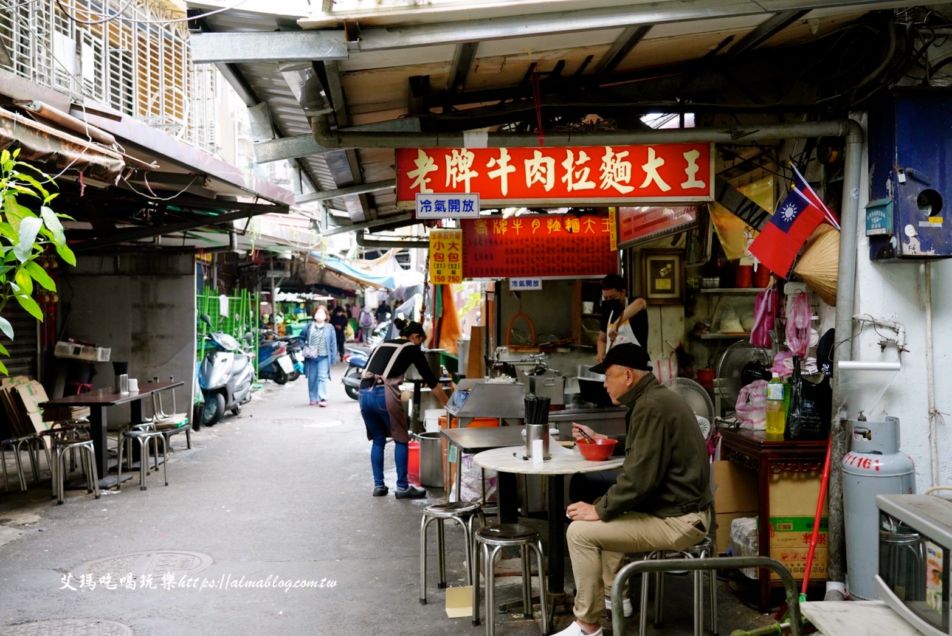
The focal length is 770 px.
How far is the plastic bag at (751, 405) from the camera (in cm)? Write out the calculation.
Edges: (756, 380), (753, 430)
True size ~ 36.3 cm
Size in pixels = sqrt((756 - 753)**2 + (430 - 380)**2) = 50 px
Distance from the camera = focal length * true size / size in pixels = 770 * 36.3 / 50 = 559.0 cm
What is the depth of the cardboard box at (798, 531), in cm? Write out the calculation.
Edges: (770, 531), (827, 531)
True size ~ 38.4 cm
Size in pixels = 827 - 770 = 57 px
Distance from the camera = focal length * true size / size in pixels = 770 * 38.4 / 57 = 518.7 cm
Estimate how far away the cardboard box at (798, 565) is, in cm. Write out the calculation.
Edges: (770, 557), (827, 556)
True size ~ 38.3 cm
Size in pixels = sqrt((827 - 770)**2 + (557 - 556)**2) = 57 px
Distance from the camera = focal length * true size / size in pixels = 770 * 38.3 / 57 = 517.4 cm
